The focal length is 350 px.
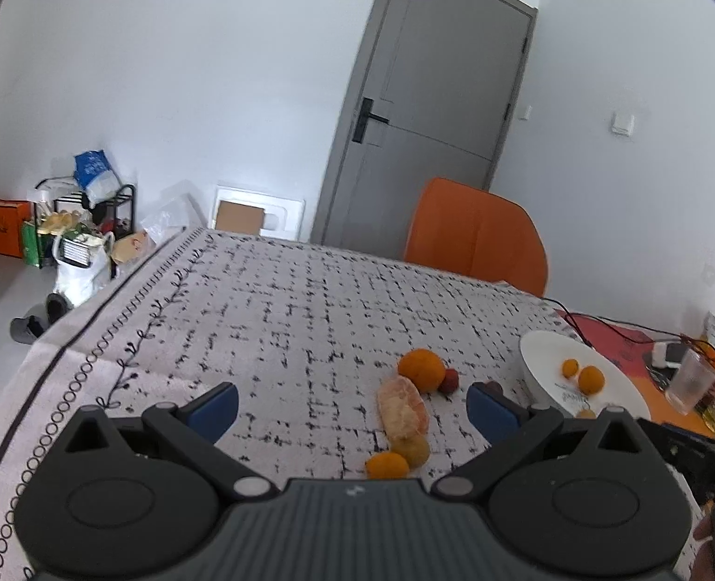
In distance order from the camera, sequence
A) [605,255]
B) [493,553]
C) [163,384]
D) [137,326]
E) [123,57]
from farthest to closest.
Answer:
1. [123,57]
2. [605,255]
3. [137,326]
4. [163,384]
5. [493,553]

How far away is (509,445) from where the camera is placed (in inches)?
2.78

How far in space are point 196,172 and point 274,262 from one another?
1.434 meters

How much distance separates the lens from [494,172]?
176.1 cm

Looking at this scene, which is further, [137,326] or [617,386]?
[617,386]

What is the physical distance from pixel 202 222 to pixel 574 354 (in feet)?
5.742

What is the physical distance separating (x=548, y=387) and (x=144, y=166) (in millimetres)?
1945

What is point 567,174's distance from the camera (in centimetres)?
120.2

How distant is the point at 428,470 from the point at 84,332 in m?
0.314

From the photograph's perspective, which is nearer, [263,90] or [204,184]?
[263,90]

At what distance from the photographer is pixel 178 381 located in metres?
0.235

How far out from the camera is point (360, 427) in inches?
9.88

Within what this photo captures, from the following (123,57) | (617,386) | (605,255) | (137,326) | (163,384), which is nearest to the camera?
(163,384)

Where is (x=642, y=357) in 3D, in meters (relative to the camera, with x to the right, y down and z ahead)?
(0.637, 0.142, 0.568)

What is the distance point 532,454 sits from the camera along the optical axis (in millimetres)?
68

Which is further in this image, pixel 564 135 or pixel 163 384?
pixel 564 135

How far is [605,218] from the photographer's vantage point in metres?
0.987

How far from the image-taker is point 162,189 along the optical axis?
62.30 inches

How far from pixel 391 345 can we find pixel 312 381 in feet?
0.344

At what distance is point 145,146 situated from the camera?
146.2cm

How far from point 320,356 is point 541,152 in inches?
61.33

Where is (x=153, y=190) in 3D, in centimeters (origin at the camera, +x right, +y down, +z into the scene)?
(-109.0, -54.6, 157.5)

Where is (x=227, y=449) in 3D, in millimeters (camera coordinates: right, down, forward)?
(-85, 103, 197)
